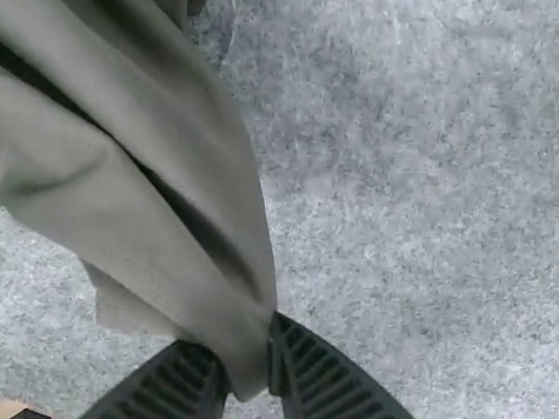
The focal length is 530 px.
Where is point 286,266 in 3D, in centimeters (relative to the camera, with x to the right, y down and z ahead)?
(0.3, 2.6, 24.2)

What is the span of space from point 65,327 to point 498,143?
8.36 inches

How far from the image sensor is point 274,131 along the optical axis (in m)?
0.226

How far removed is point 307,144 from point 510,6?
0.097 m

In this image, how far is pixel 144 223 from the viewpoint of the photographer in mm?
124

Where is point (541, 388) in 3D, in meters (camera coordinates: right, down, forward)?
(0.135, 0.092, 0.266)

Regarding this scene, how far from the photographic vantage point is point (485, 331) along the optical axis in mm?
255

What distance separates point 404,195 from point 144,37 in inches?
4.96

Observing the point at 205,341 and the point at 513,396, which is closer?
the point at 205,341

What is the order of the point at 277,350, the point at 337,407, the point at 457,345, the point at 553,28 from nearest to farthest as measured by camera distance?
the point at 337,407 < the point at 277,350 < the point at 553,28 < the point at 457,345

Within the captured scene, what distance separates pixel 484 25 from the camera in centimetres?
21.6

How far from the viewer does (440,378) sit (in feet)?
0.859

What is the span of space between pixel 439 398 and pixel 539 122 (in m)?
0.142

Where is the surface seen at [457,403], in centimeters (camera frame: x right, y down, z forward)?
(9.1, 10.0, 26.6)

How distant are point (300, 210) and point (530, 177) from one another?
103 millimetres

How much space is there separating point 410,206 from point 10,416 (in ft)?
0.718

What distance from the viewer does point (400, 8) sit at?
0.214m

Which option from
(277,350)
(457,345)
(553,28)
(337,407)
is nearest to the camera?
(337,407)

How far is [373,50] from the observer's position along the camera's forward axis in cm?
21.8

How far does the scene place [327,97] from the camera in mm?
222

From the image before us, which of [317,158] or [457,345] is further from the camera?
[457,345]

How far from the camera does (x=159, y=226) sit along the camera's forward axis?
0.125 meters
